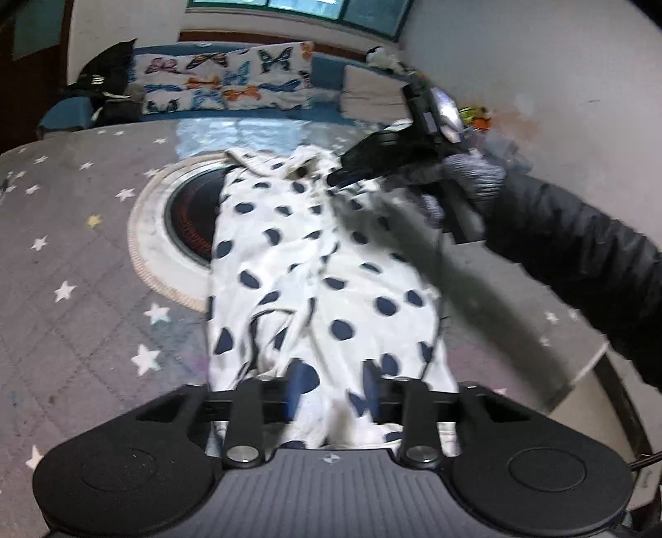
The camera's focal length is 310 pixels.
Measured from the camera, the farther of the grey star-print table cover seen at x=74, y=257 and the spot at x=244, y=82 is the spot at x=244, y=82.
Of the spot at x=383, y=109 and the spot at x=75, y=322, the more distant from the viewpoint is the spot at x=383, y=109.
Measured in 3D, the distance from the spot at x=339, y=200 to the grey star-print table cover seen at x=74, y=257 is 33.4cm.
